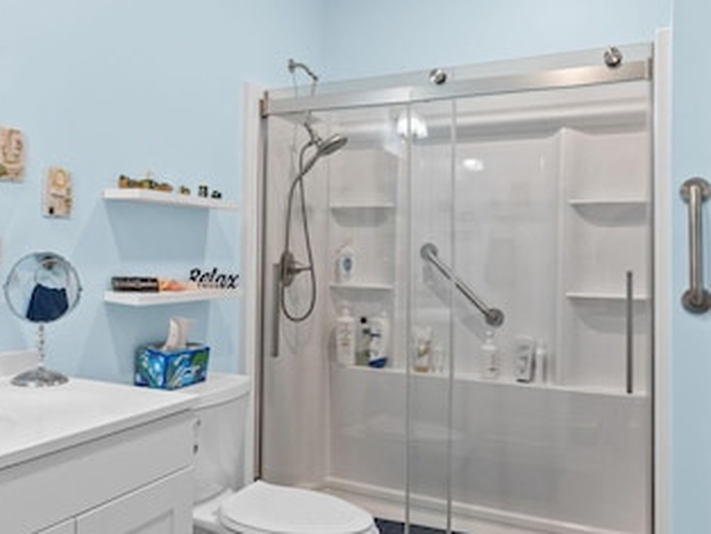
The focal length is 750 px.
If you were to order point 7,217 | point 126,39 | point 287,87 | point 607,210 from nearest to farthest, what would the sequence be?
point 7,217 → point 126,39 → point 607,210 → point 287,87

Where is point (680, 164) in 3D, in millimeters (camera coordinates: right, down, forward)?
(897, -290, 2288)

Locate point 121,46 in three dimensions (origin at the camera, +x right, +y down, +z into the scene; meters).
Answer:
(-0.72, -0.68, 2.21)

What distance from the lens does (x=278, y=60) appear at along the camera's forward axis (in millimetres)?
3189

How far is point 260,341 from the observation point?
3.01 m

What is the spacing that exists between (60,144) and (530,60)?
160cm

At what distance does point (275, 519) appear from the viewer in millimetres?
2122

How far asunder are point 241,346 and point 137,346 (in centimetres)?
66

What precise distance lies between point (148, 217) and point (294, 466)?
1289mm

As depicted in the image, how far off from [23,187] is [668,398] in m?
1.91

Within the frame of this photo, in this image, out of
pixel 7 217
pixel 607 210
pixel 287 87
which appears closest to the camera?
pixel 7 217

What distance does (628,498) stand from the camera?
2.77 meters

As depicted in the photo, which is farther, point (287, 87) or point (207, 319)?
point (287, 87)

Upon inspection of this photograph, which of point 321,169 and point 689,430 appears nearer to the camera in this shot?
point 689,430

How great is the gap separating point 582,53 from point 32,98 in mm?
1727

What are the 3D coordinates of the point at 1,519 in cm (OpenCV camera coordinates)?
(-58, 41, 116)

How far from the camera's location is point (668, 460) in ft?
7.70

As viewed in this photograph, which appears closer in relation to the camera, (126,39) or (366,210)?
(126,39)

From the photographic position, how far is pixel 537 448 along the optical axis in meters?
2.95

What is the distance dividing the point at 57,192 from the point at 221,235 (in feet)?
2.89

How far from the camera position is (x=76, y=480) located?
1.33 m

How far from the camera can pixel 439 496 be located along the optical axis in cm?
287

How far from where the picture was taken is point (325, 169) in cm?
300
